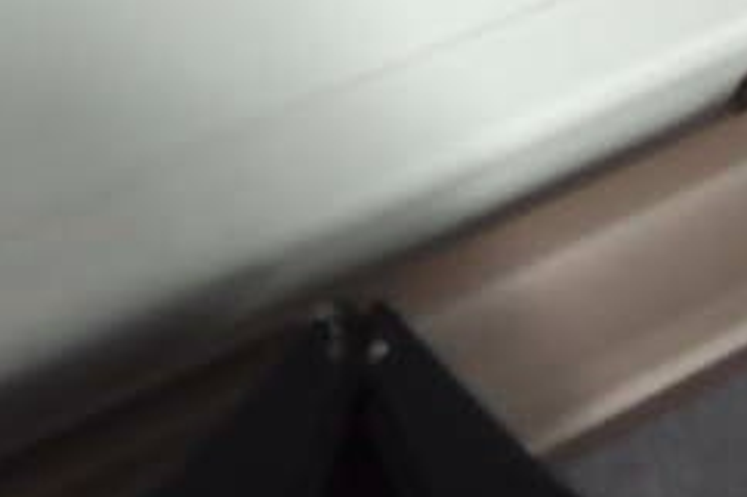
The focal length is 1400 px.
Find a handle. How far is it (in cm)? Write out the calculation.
Location: (705, 257)
Endpoints: (637, 161), (742, 353)
Apparent span = √((742 - 637)² + (353 - 161)²) = 219 px
Physical span ≈ 2.3 cm
Distance from the camera = focal length × physical span / apparent span = 1400 × 2.3 / 219 = 14.7 cm
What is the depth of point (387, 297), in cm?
14.6
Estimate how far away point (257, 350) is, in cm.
14.5
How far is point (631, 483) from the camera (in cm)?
33.8
